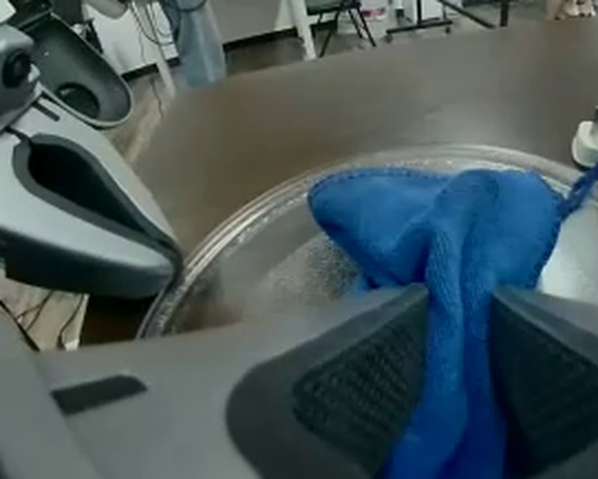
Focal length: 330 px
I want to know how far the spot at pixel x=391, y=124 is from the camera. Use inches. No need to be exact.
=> about 10 inches
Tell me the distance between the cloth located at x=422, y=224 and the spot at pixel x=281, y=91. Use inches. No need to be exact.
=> about 10 inches
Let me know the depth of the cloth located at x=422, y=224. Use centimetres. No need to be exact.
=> about 11 centimetres
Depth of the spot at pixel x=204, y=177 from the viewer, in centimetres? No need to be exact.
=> about 26 centimetres
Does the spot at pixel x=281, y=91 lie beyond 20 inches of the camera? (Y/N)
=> N
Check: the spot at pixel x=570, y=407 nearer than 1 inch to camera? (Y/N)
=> N
